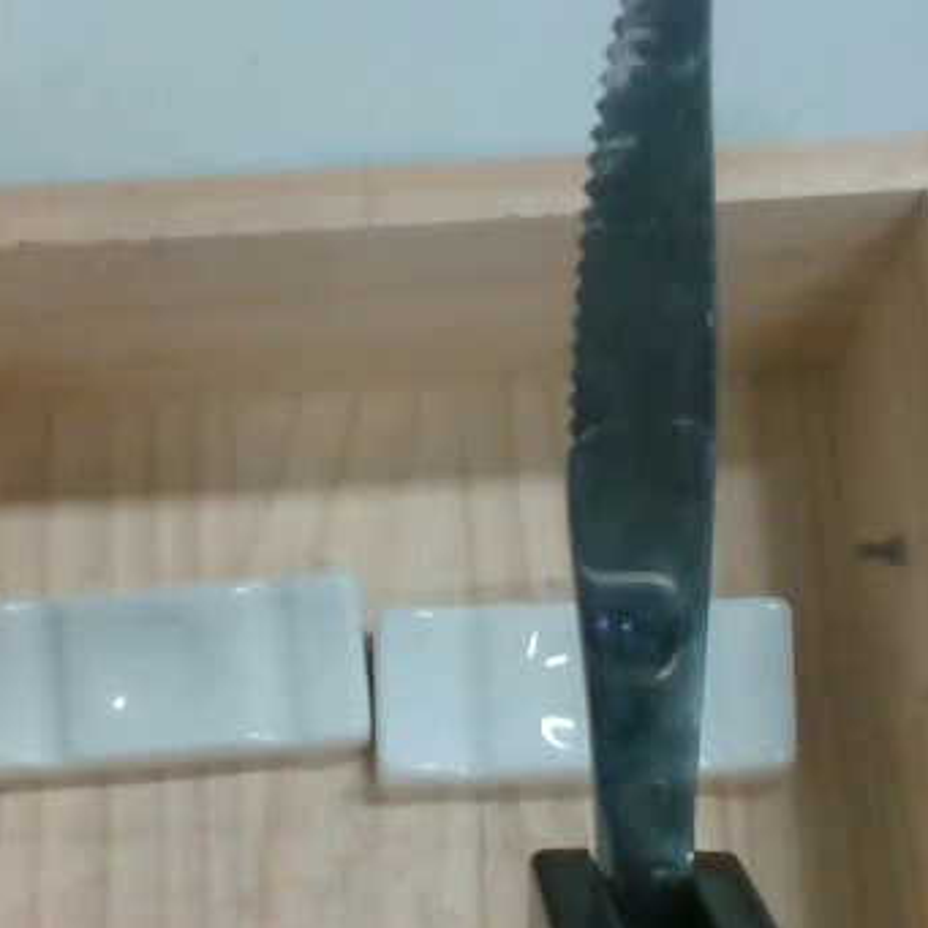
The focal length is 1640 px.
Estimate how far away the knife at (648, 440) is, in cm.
16.2
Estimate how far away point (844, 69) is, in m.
0.49
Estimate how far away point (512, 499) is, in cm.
44.7
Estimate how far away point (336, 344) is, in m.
0.43
